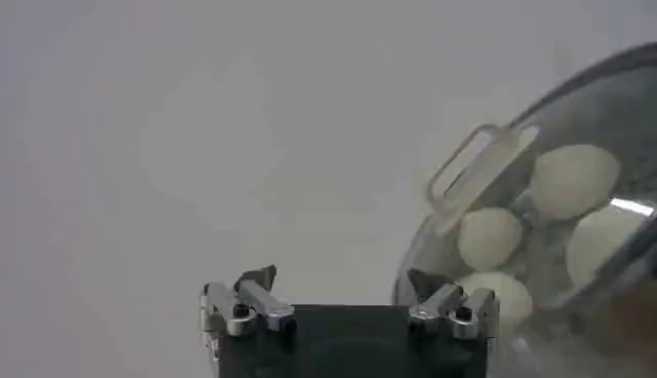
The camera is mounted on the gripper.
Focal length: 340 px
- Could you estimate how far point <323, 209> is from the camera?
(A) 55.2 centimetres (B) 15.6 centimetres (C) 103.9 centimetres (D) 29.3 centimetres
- A
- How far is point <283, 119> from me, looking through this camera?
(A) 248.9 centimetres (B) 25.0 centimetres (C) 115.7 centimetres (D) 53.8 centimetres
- D
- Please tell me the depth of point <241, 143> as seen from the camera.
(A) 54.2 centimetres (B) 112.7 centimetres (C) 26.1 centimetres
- A
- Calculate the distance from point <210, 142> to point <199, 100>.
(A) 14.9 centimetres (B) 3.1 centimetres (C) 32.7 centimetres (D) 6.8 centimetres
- D
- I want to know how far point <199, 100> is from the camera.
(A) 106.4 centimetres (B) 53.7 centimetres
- B
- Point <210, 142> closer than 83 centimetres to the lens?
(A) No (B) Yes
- B
